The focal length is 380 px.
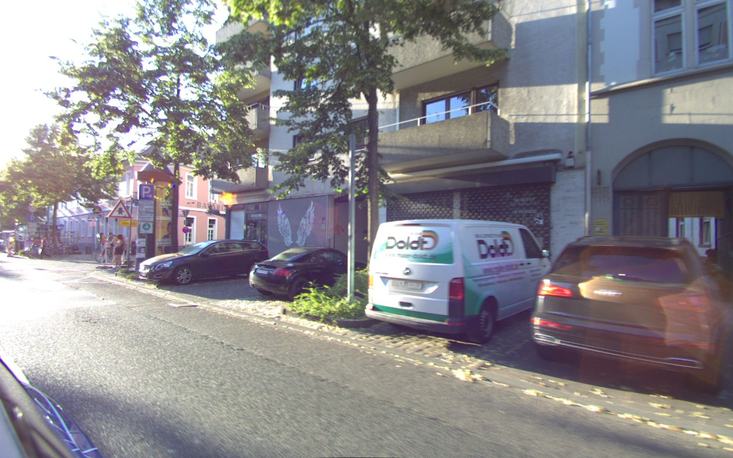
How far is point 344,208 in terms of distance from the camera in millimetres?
18082

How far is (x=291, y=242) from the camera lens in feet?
60.9

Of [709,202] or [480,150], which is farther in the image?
[709,202]

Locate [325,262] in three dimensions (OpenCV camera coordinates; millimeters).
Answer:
(-949, 907, 10254)

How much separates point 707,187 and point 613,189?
248 centimetres

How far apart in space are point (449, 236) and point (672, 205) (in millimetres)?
7762

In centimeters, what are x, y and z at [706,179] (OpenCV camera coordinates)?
(827, -112, 912)

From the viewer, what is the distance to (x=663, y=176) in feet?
31.0

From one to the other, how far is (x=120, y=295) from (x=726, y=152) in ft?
50.6

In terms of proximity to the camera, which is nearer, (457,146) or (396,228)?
(396,228)

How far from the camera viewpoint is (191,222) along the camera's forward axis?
36.6m

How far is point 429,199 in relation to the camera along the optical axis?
13389mm

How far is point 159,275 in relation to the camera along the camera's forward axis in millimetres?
12151

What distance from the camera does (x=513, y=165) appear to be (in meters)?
11.6

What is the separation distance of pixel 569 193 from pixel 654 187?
1864 millimetres

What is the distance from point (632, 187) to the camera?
9744mm

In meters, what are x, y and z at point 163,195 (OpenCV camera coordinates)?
(-9.00, -1.42, 17.40)

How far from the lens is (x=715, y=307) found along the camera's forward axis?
3.69 metres

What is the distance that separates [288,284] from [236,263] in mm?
5501

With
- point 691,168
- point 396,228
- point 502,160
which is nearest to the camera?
point 396,228

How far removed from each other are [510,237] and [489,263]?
1.12 meters

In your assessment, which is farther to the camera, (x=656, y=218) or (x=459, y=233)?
(x=656, y=218)

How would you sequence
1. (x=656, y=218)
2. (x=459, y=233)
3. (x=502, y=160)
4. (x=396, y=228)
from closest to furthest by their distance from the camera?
(x=459, y=233) < (x=396, y=228) < (x=656, y=218) < (x=502, y=160)
